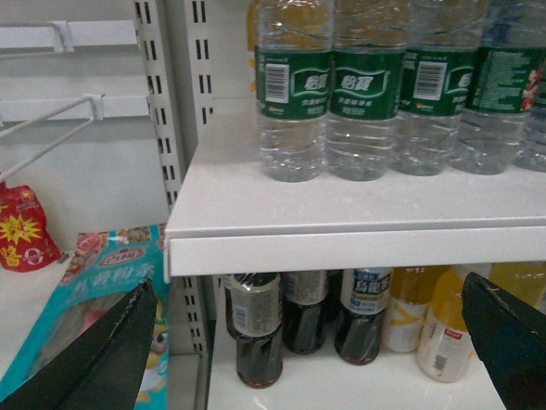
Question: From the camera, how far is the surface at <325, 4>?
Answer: 301 millimeters

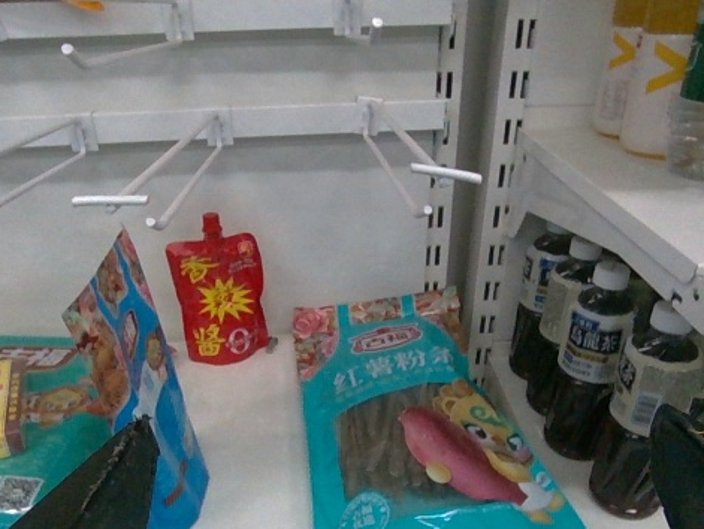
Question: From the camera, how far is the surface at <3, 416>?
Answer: 483 millimeters

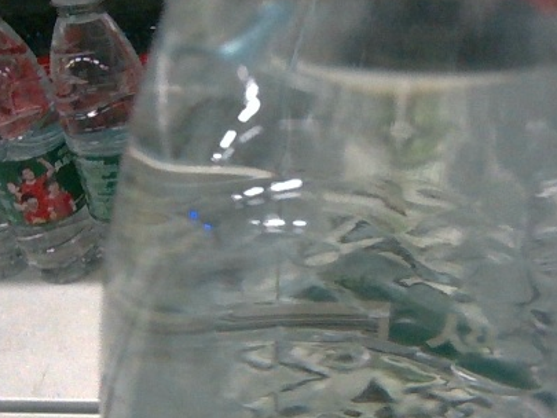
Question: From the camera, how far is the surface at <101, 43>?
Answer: 358 millimeters

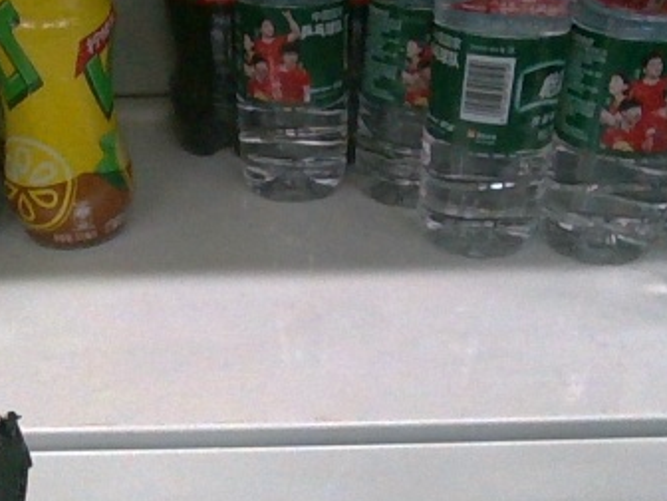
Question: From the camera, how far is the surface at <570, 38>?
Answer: 381 millimeters

